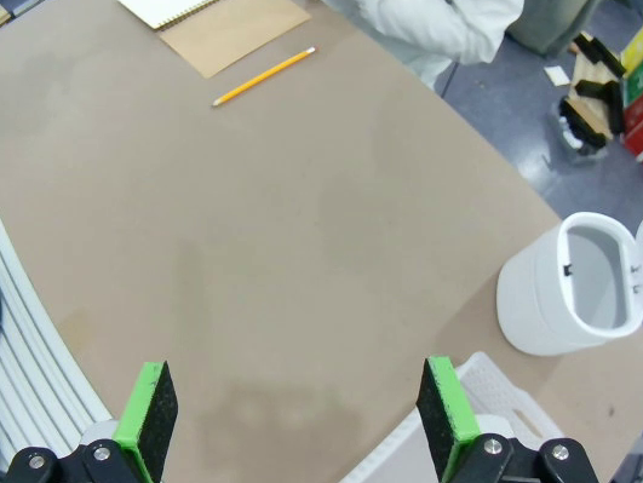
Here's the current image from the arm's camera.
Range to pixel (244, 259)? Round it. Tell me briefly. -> It's 49 cm away.
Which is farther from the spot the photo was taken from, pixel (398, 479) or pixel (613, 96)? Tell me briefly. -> That's pixel (613, 96).
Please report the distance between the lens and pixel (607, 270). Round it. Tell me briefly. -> Around 45 cm.
